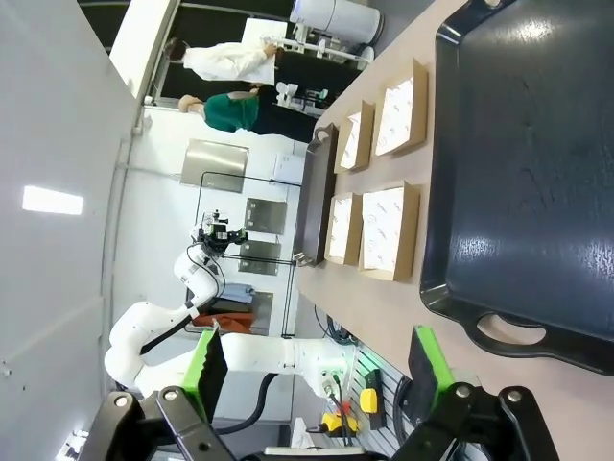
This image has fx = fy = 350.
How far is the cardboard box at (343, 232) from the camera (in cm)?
72.5
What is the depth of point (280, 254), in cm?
424.4
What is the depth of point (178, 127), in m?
3.984
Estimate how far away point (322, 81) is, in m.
2.391
